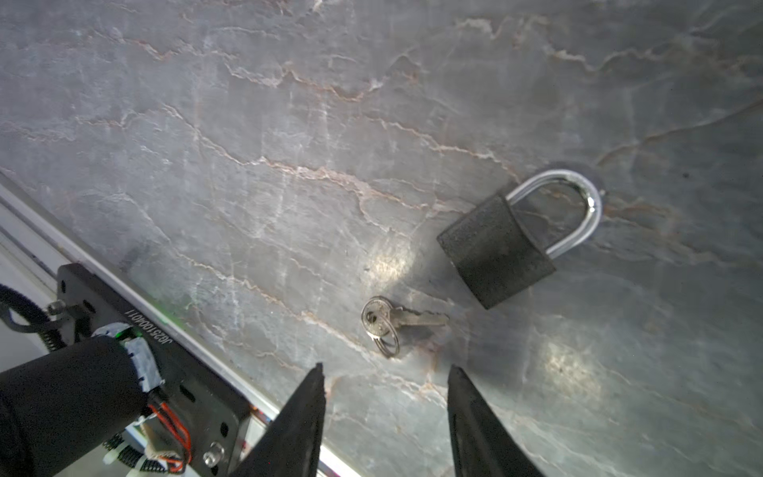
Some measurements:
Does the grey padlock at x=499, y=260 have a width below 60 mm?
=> Yes
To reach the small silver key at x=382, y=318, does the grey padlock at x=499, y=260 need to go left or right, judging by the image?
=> left
